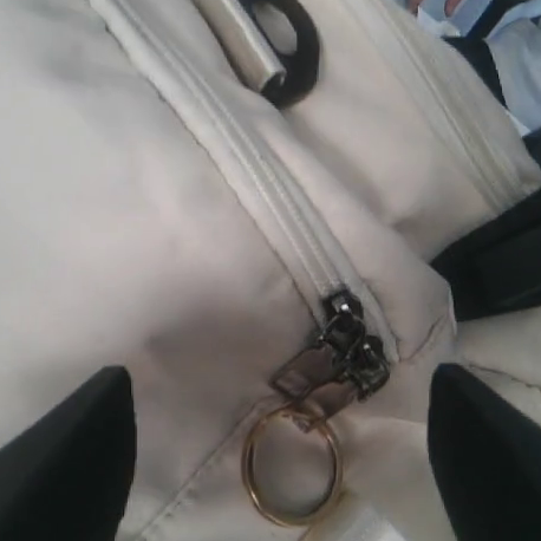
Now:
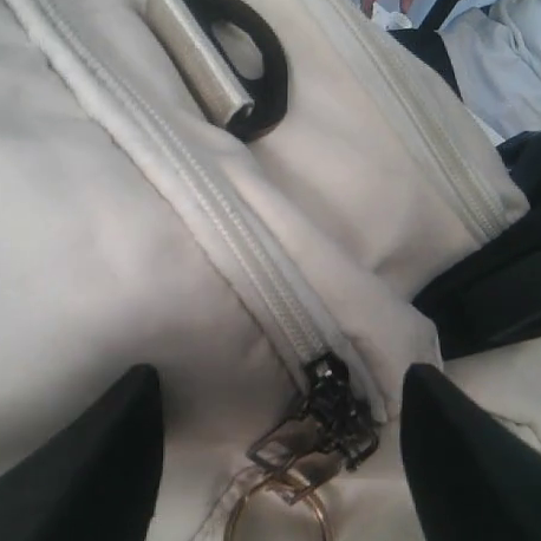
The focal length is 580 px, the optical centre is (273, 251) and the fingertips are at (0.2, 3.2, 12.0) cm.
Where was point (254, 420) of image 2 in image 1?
[274, 353]
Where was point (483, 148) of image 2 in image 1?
[503, 125]
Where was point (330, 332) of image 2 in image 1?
[347, 272]
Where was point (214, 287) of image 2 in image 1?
[243, 225]
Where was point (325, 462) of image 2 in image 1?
[339, 393]
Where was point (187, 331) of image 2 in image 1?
[216, 263]
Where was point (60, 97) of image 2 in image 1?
[115, 56]
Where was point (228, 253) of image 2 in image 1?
[257, 195]
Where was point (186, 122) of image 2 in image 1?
[225, 84]
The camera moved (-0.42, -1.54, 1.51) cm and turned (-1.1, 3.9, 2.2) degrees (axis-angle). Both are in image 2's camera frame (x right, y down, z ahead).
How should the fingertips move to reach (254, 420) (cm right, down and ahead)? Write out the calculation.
Match in image 1: (274, 353)
Lens distortion: small
Without the rotation = (274, 353) rotated by (1.1, -3.9, -2.2) degrees = (238, 342)
Disparity in y = 342 - 420 = -78 px
Pixels from centre = 342 - 251 = 91 px
Depth = (focal length × move down - pixels from centre × move ahead) / disparity = (580 × (-1.54) - 91 × 1.51) / (-78) = (-893.2 - 137.41) / (-78) = -1030.61 / (-78) = 13.2 cm
Right of the camera = (x - centre x) × depth / focal length = (254 - 273) × 13.2 / 580 = -0.4 cm
Down from the camera = (y - centre y) × depth / focal length = (420 - 251) × 13.2 / 580 = 3.8 cm
From the fingertips = (right, down, depth) - fingertips = (-0.4, 3.8, 13.2) - (0.2, 3.2, 12.0) = (-0.6, 0.6, 1.2) cm
Is that point where the fingertips would close? maybe
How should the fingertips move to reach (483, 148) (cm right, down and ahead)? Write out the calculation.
Match in image 1: (503, 125)
Lens distortion: small
Without the rotation = (503, 125) rotated by (1.1, -3.9, -2.2) degrees = (454, 109)
Disparity in y = 109 - 148 = -39 px
Pixels from centre = 109 - 251 = -142 px
Depth = (focal length × move down - pixels from centre × move ahead) / disparity = (580 × (-1.54) - (-142) × 1.51) / (-39) = (-893.2 - (-214.42)) / (-39) = -678.78 / (-39) = 17.4 cm
Right of the camera = (x - centre x) × depth / focal length = (483 - 273) × 17.4 / 580 = 6.3 cm
Down from the camera = (y - centre y) × depth / focal length = (148 - 251) × 17.4 / 580 = -3.1 cm
From the fingertips = (right, down, depth) - fingertips = (6.3, -3.1, 17.4) - (0.2, 3.2, 12.0) = (6.1, -6.3, 5.4) cm
Is that point where the fingertips would close? no
